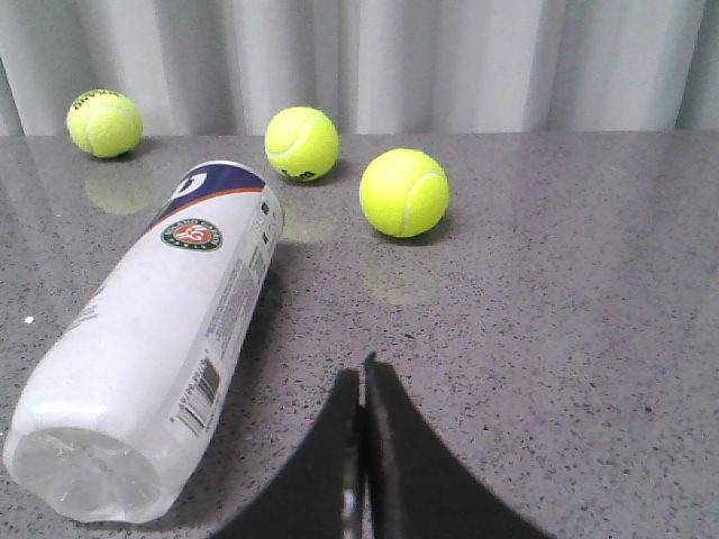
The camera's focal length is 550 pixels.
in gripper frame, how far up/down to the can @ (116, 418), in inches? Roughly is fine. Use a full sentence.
For the arm to point straight at the can @ (116, 418), its up/down shift in the tool frame is 2 in down.
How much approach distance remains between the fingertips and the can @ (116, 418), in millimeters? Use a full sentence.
The can @ (116, 418) lies ahead of the gripper tips, along the gripper axis, by 62 mm.
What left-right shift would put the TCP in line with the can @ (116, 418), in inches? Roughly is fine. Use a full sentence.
The arm's lateral step to align the jaws with the can @ (116, 418) is 3 in left.
